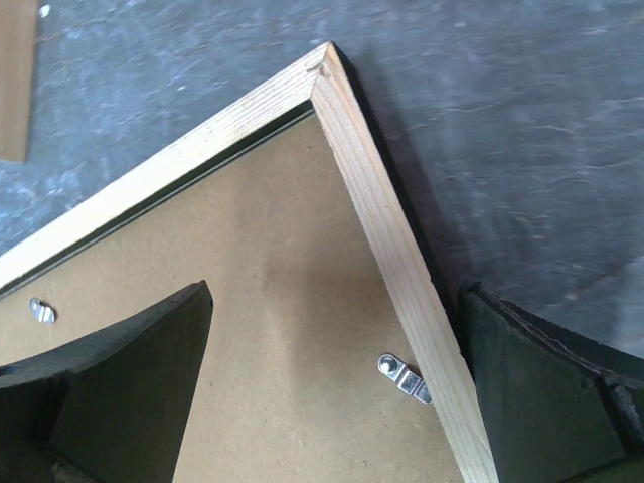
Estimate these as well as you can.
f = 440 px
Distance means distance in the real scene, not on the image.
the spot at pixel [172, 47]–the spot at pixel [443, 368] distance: 0.19 metres
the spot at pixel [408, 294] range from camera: 0.15 metres
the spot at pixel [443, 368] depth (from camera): 0.14 metres
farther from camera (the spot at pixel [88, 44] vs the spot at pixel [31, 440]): the spot at pixel [88, 44]
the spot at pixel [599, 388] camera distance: 0.07 metres
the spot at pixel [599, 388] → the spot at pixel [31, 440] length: 0.09 metres
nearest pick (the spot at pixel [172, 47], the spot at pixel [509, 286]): the spot at pixel [509, 286]
